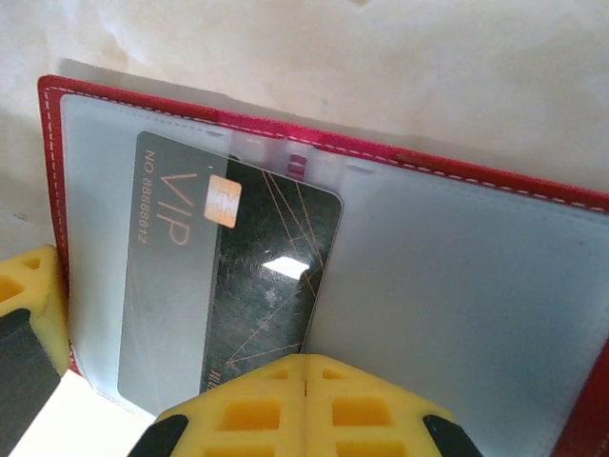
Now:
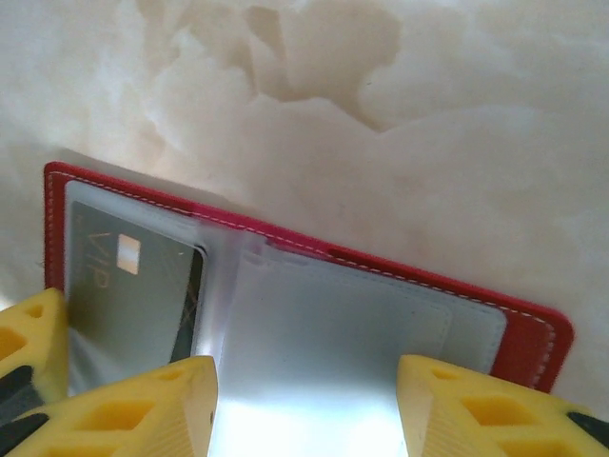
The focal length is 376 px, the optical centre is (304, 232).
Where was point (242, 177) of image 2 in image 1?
[212, 83]
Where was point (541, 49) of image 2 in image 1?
out of view
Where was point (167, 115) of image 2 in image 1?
[128, 23]
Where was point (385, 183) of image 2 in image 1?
[372, 65]
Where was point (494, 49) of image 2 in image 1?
out of view
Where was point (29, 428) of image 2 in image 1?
on the gripper
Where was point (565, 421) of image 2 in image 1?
on the gripper
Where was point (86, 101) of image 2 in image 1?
[41, 20]
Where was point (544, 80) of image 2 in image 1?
out of view
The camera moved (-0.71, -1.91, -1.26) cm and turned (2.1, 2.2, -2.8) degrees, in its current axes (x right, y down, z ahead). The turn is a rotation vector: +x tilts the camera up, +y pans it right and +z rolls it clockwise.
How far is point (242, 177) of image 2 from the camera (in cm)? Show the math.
In image 1: (212, 83)
Lens distortion: small
With the camera's turn undone = (212, 83) rotated by (-2.1, -2.2, 2.8) degrees = (205, 93)
Parallax in y = 93 - 177 = -84 px
Pixels from centre = 93 - 232 = -139 px
Depth = (focal length * move down - pixels from centre * move ahead) / parallax = (376 * (-1.91) - (-139) * (-1.26)) / (-84) = (-718.16 - 175.14) / (-84) = -893.3 / (-84) = 10.6 cm
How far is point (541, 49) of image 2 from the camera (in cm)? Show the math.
In image 1: out of view, so can't triangulate
Depth by eye: about 7.5 cm
